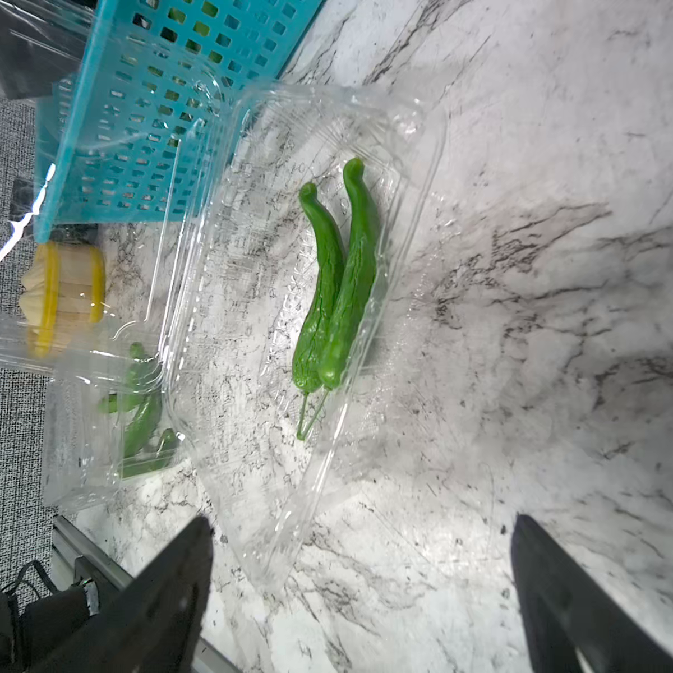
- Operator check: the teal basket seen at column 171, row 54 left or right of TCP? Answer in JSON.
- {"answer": "left"}
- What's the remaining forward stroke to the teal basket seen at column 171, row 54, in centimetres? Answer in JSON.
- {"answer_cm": 19.0}
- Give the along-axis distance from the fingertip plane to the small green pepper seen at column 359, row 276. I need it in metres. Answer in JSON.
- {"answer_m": 0.100}
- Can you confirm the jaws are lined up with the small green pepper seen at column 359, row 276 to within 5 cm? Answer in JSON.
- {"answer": true}
